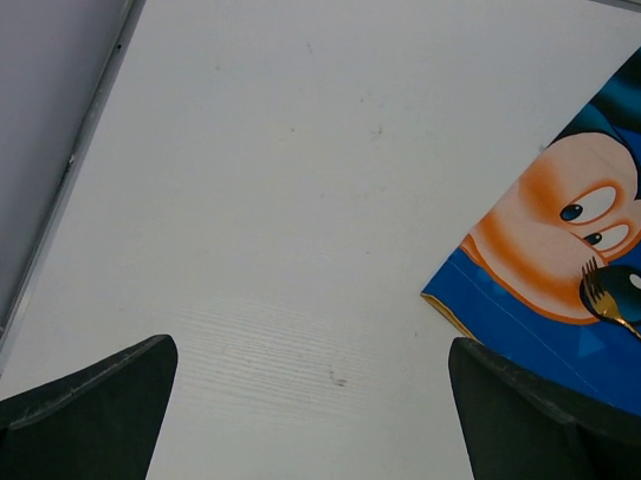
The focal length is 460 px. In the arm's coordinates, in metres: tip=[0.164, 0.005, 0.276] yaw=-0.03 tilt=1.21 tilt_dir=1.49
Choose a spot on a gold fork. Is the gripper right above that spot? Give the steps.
Gold fork: pixel (601, 300)
Spot straight below the gripper: (285, 407)
Error right in the picture: about 0.318 m
Error up in the picture: about 0.109 m
Picture right, in the arm's axes = (cos(yaw), sin(yaw)) = (cos(-0.03), sin(-0.03)) = (1.000, -0.030)
Picture up, in the arm's axes = (-sin(yaw), cos(yaw)) = (0.030, 1.000)
Move = error right * picture right + error up * picture up = 0.318 * (1.000, -0.030) + 0.109 * (0.030, 1.000) = (0.321, 0.099) m
New position = tip + move = (0.164, 0.005) + (0.321, 0.099) = (0.485, 0.104) m
Distance to move = sqrt(0.321^2 + 0.099^2) = 0.336 m
Lined up (within 0.02 m)? 0.336 >= 0.02, so no
